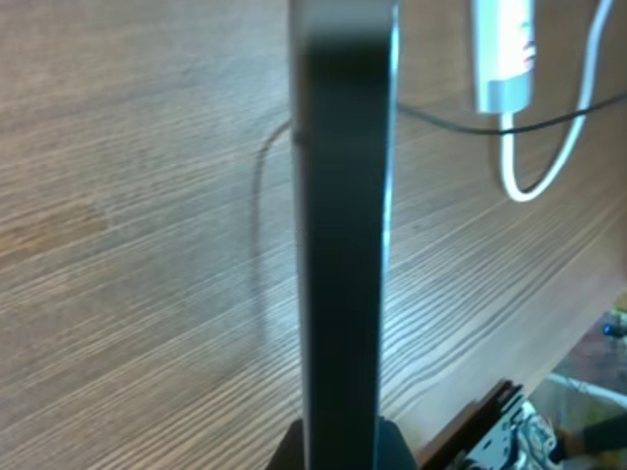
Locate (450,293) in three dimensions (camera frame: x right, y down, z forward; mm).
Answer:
(128, 55, 511)

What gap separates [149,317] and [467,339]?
1.134 feet

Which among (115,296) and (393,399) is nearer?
(115,296)

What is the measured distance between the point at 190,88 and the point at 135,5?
0.154ft

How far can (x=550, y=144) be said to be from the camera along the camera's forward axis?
0.588 meters

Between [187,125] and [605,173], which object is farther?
[605,173]

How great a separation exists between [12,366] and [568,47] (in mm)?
577

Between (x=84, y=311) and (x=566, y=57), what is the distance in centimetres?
53.2

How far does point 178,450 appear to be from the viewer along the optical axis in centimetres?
34.1

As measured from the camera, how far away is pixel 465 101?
0.473m

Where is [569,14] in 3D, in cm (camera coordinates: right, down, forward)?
(26.7, -22.9, 56.5)

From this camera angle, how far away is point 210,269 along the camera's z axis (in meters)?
0.334

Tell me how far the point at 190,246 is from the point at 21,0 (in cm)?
14.3

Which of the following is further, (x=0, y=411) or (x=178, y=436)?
(x=178, y=436)

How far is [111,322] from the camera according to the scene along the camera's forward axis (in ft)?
0.980

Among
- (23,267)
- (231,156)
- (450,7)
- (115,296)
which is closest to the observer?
(23,267)

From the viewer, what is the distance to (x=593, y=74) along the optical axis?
627 mm

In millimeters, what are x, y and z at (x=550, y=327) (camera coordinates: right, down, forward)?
(300, 117, 678)

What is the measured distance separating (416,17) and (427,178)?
4.90 inches

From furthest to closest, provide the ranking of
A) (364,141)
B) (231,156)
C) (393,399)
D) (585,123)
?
(585,123) → (393,399) → (231,156) → (364,141)

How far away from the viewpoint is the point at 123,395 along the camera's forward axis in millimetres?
310

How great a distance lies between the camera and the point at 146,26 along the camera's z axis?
284mm

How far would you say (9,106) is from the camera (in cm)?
25.1
